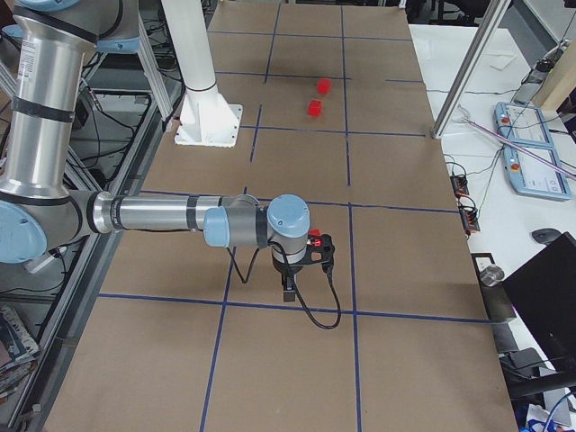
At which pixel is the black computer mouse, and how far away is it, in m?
(545, 236), 1.259 m
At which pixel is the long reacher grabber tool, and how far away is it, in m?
(486, 130), 1.620 m
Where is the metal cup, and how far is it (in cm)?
(490, 275), 108.6 cm
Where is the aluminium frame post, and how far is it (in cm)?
(492, 15), 102.3 cm
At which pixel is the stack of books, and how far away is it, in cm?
(24, 354), 154.4 cm
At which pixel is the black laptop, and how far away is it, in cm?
(543, 291), 85.8 cm
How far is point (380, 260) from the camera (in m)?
1.111
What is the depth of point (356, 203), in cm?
124.8
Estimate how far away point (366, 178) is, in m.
1.312
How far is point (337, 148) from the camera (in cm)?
140.8
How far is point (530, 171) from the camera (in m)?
1.445
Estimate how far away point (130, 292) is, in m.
1.047
